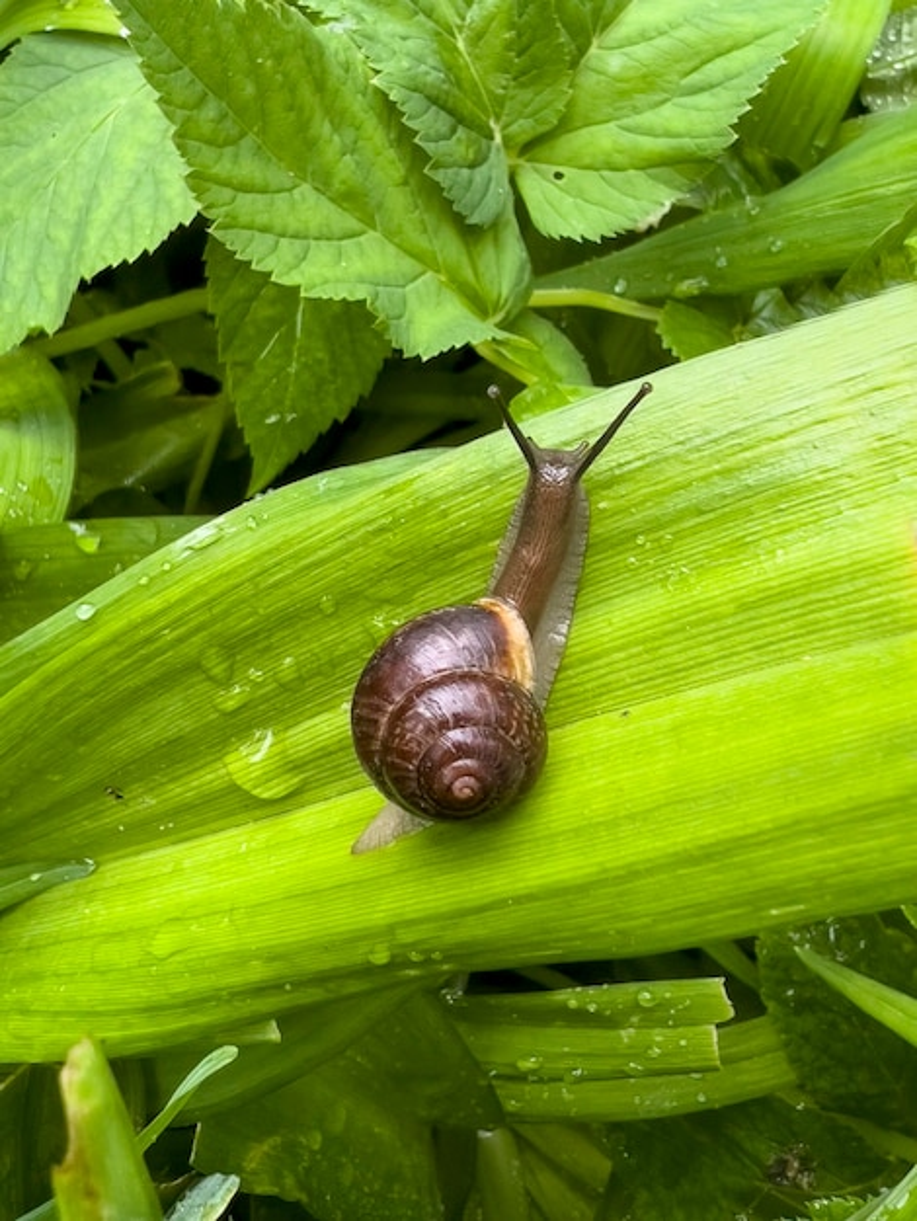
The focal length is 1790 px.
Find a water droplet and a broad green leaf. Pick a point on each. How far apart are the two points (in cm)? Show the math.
Water droplet: at (264, 767), depth ≈ 19.4 cm
Broad green leaf: at (287, 359), depth ≈ 21.4 cm
Gap across the image ≈ 4.7 cm
Depth gap = 21.4 − 19.4 = 2.0 cm
Total distance = √(gap across the image² + depth gap²) = √(4.7² + 2.0²) = 5.1 cm
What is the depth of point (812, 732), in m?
0.167
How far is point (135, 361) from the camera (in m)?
0.245
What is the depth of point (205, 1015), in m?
0.190
